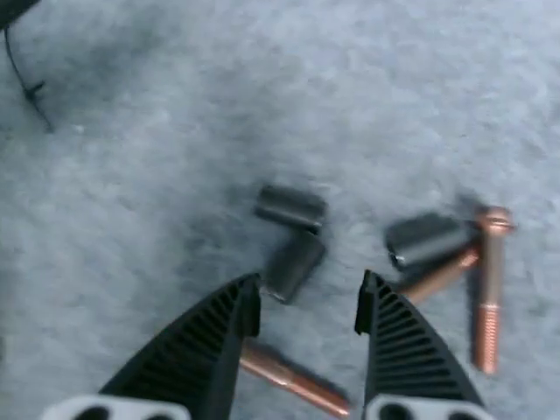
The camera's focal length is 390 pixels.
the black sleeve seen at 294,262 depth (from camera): 18.3 cm
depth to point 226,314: 10.8 cm
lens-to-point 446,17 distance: 25.5 cm
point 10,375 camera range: 18.0 cm
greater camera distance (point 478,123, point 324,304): point 478,123
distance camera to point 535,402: 16.7 cm
